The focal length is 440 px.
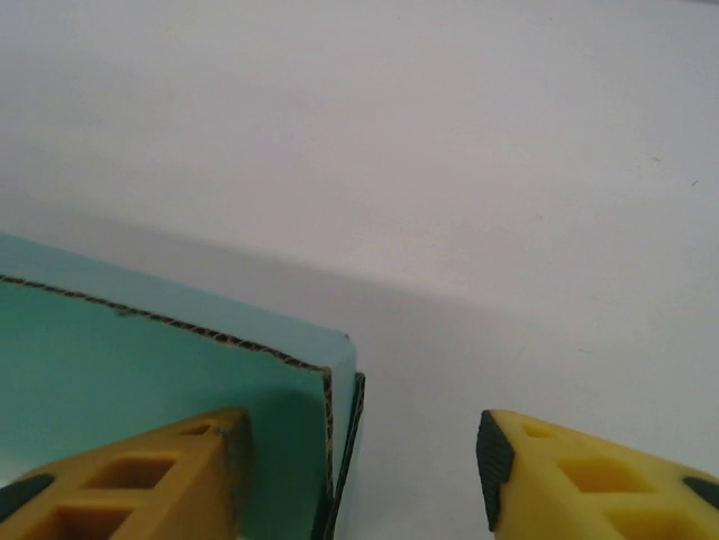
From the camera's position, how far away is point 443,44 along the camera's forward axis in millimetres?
365

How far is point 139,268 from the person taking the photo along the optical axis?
0.243 m

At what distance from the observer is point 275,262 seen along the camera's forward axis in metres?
0.247

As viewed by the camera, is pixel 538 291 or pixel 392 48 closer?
pixel 538 291

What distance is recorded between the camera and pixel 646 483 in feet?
0.207

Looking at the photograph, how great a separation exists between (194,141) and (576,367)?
0.892 feet

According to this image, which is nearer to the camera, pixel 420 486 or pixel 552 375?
pixel 420 486

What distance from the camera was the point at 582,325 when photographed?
22.8 cm

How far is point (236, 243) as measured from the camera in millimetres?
253

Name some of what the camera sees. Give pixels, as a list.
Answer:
- paper box [135, 360]

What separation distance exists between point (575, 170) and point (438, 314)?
0.147 metres

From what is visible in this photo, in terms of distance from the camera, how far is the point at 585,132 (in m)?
0.308

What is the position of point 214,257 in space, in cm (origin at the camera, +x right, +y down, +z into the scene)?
(-8.4, -0.7, 24.8)

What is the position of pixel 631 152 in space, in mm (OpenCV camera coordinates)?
(185, -80, 299)

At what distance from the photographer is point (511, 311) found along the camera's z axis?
0.232m

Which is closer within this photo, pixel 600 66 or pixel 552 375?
pixel 552 375

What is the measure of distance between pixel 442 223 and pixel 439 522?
15.7 centimetres

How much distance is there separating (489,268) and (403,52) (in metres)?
0.213
